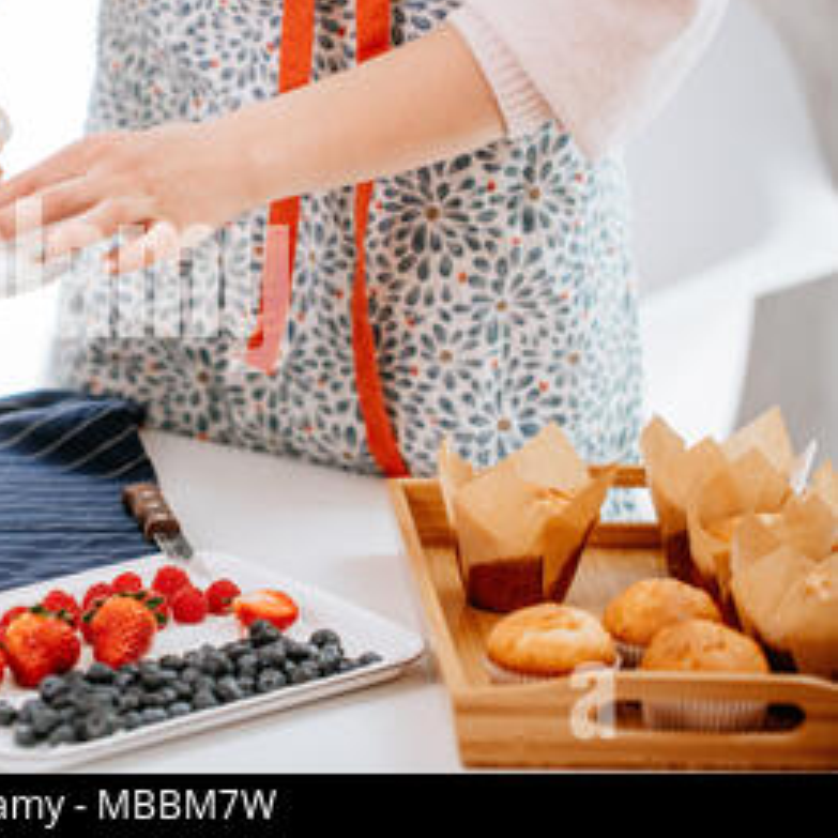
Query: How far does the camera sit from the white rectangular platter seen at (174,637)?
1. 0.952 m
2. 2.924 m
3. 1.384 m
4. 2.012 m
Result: 3. 1.384 m
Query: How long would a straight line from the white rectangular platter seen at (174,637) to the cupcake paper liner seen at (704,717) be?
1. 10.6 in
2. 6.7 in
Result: 1. 10.6 in
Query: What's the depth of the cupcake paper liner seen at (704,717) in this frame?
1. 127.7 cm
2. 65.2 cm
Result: 1. 127.7 cm
